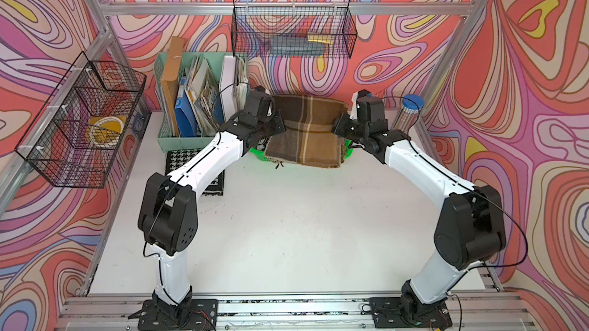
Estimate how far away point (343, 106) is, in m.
0.90
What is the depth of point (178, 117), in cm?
95.6
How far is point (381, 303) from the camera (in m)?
0.76
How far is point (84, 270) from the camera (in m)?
0.86
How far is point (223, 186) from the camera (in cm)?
97.3
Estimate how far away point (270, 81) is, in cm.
116.3
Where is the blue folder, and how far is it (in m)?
(187, 124), 0.980 m
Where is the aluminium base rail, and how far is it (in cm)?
(299, 324), 74.0 cm
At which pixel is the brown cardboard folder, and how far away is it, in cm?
(170, 82), 84.7 cm
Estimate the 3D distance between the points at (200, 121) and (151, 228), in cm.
58.1
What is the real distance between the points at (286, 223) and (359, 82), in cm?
63.3
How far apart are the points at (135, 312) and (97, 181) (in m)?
0.34
